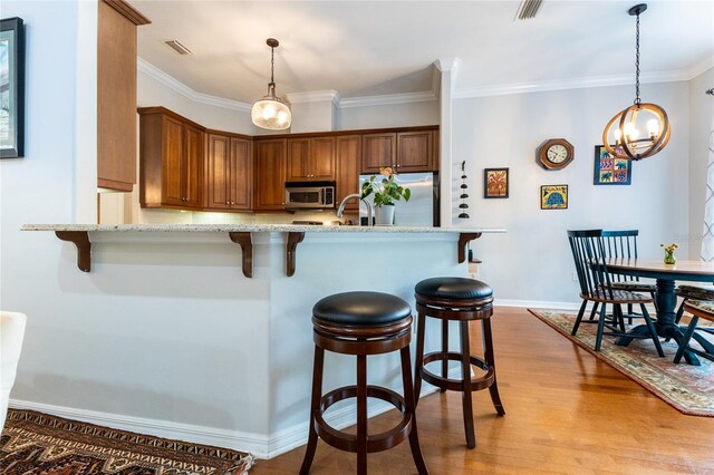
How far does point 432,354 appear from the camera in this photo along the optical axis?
70.8 inches

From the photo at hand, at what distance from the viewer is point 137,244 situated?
1.50 meters

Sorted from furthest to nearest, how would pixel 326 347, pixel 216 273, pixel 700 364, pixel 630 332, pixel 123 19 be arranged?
pixel 630 332 > pixel 700 364 > pixel 123 19 > pixel 216 273 > pixel 326 347

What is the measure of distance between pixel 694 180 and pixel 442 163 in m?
2.94

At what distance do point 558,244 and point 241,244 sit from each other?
4.06 metres

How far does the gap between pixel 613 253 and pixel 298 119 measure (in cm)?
440

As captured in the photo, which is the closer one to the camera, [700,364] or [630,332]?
[700,364]

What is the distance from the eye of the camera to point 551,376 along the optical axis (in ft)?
7.02

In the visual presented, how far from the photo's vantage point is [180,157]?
3.70 meters

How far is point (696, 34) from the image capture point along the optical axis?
3029 millimetres

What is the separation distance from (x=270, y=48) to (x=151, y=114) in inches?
59.0

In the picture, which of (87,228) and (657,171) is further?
(657,171)

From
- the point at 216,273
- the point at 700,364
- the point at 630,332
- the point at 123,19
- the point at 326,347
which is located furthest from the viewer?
the point at 630,332

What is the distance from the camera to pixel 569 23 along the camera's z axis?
2.87m

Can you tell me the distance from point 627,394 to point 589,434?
614 millimetres

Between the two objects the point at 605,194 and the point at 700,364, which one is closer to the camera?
the point at 700,364

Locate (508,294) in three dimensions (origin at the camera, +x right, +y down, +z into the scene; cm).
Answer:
(198, 75, 412)

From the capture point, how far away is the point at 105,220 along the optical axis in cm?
321

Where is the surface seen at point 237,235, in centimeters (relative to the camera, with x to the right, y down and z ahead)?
(-49, -1, 130)

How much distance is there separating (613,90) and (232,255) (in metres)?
4.84

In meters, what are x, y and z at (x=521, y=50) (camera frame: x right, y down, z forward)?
(1.73, -1.97, 3.31)

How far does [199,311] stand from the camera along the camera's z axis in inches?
56.9

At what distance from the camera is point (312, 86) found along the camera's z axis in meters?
4.14
